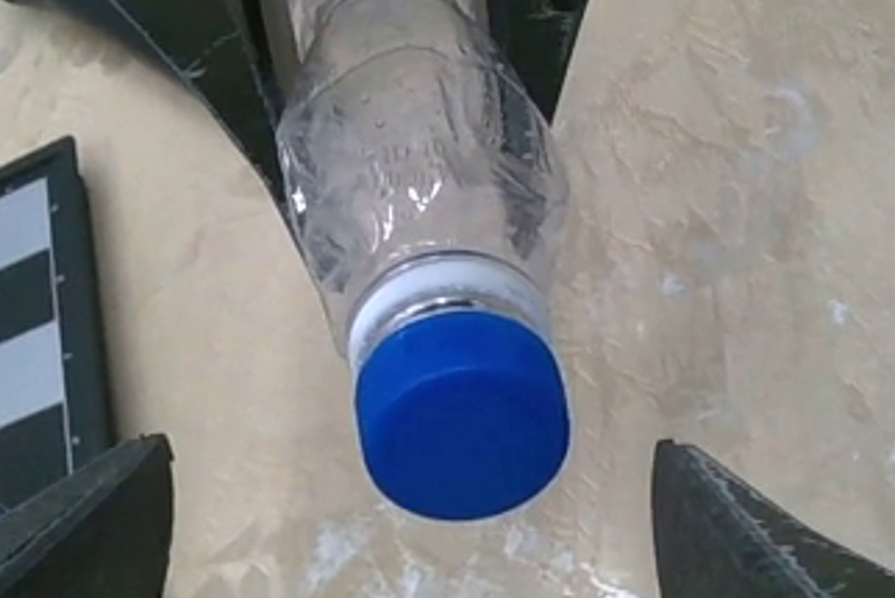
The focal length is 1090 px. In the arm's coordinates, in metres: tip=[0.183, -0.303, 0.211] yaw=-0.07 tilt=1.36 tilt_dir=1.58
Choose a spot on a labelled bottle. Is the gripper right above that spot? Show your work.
Labelled bottle: at (423, 173)
Spot straight below the gripper: (408, 474)
Error right in the picture ≈ 0.001 m
Error up in the picture ≈ 0.050 m
Picture right, in the arm's axes = (cos(yaw), sin(yaw)) = (cos(-0.07), sin(-0.07)) = (0.998, -0.070)
Picture up, in the arm's axes = (-sin(yaw), cos(yaw)) = (0.070, 0.998)
Move = error right × picture right + error up × picture up = 0.001 × (0.998, -0.070) + 0.050 × (0.070, 0.998) = (0.004, 0.050) m
Target = tip + move = (0.183, -0.303) + (0.004, 0.050) = (0.187, -0.253) m
Distance to move = √(0.004² + 0.050²) = 0.050 m
Lined up (within 0.02 m)? 0.050 ≥ 0.02, so no
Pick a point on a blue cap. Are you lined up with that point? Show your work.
Blue cap: at (460, 399)
Spot straight below the gripper: (408, 474)
Error right in the picture ≈ 0.011 m
Error up in the picture ≈ 0.007 m
Picture right, in the arm's axes = (cos(yaw), sin(yaw)) = (cos(-0.07), sin(-0.07)) = (0.998, -0.070)
Picture up, in the arm's axes = (-sin(yaw), cos(yaw)) = (0.070, 0.998)
Move = error right × picture right + error up × picture up = 0.011 × (0.998, -0.070) + 0.007 × (0.070, 0.998) = (0.011, 0.006) m
Target = tip + move = (0.183, -0.303) + (0.011, 0.006) = (0.194, -0.297) m
Distance to move = √(0.011² + 0.006²) = 0.013 m
Lined up (within 0.02 m)? 0.013 < 0.02, so yes
